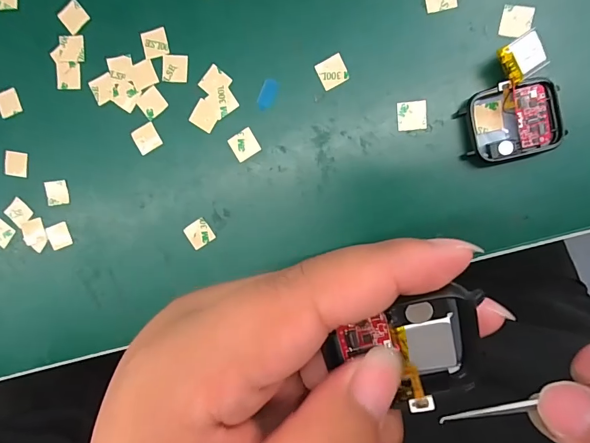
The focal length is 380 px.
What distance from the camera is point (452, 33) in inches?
8.01

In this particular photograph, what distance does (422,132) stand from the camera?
0.210 m

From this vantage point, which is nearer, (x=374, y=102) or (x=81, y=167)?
(x=374, y=102)

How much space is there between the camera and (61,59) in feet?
0.760

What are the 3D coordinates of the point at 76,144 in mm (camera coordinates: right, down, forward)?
(-137, -48, 237)

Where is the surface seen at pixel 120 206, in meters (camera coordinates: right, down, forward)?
(-0.109, -0.009, 0.236)

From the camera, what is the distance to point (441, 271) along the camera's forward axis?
3.77 inches

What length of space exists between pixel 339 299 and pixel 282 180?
14.0cm

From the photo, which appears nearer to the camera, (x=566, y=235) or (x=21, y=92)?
(x=566, y=235)

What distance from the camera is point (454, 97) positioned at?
0.207 metres

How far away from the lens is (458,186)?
0.211m

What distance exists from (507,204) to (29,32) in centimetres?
30.2

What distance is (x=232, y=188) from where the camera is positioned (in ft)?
0.747

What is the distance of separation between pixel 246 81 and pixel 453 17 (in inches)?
4.60

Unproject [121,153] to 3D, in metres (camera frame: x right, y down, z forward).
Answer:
(-0.106, -0.042, 0.233)

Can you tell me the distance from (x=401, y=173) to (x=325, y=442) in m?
0.155

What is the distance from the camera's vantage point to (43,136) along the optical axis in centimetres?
24.2

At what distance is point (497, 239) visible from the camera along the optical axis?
0.690ft

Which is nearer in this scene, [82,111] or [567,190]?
[567,190]

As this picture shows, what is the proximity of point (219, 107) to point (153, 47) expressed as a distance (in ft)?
0.175

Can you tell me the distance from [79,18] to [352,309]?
0.800ft
